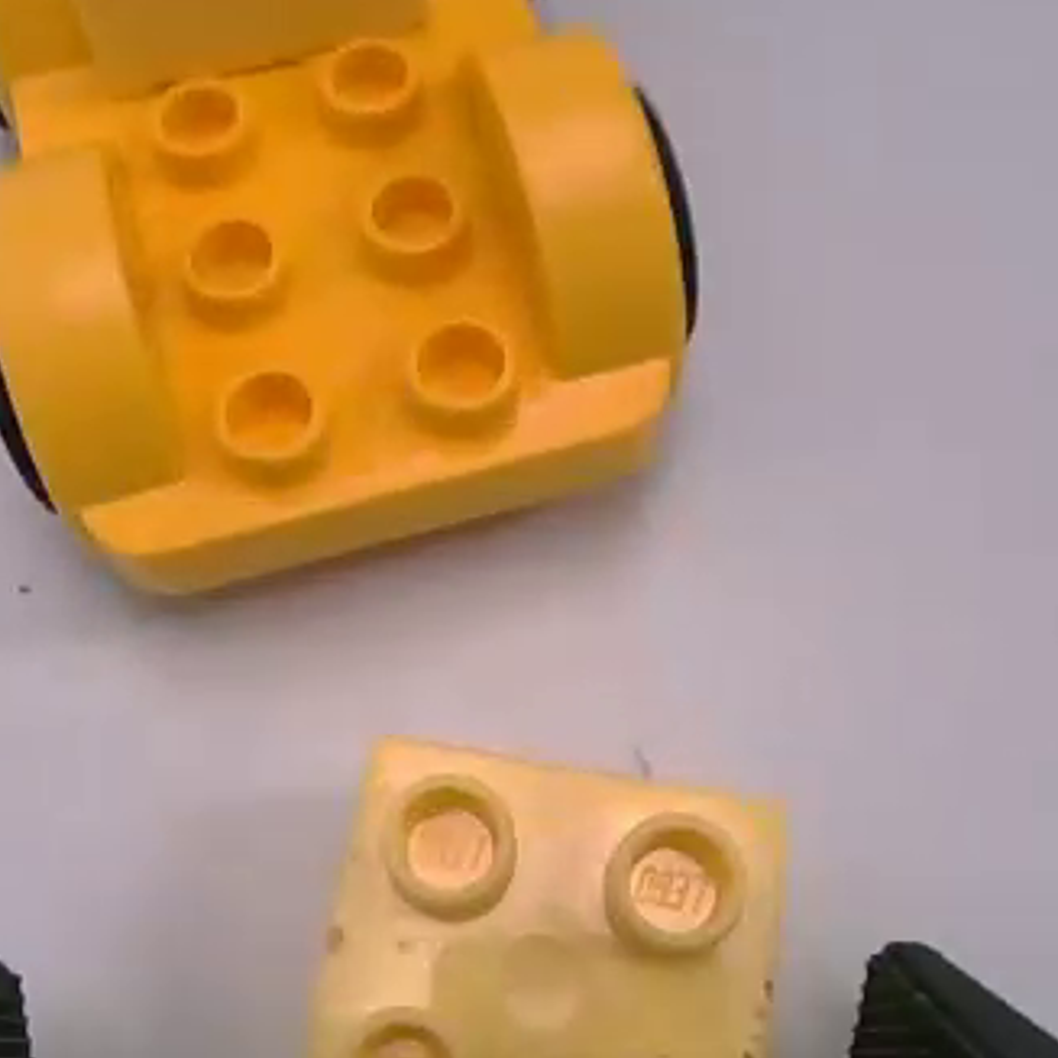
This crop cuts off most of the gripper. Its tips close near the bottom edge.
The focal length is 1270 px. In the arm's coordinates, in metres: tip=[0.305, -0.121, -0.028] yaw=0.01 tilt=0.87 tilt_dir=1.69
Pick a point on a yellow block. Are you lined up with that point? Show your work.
Yellow block: pixel (548, 991)
Spot straight below the gripper: (445, 1023)
Gap right in the picture: about 0.008 m
Gap up in the picture: about 0.002 m
Picture right, in the arm's axes = (cos(yaw), sin(yaw)) = (cos(0.01), sin(0.01)) = (1.000, 0.010)
Picture up, in the arm's axes = (-sin(yaw), cos(yaw)) = (-0.010, 1.000)
Move = gap right * picture right + gap up * picture up = 0.008 * (1.000, 0.010) + 0.002 * (-0.010, 1.000) = (0.008, 0.002) m
Goal = tip + move = (0.305, -0.121) + (0.008, 0.002) = (0.313, -0.119) m
Distance to move = sqrt(0.008^2 + 0.002^2) = 0.008 m
Lined up (within 0.02 m)? 0.008 < 0.02, so yes
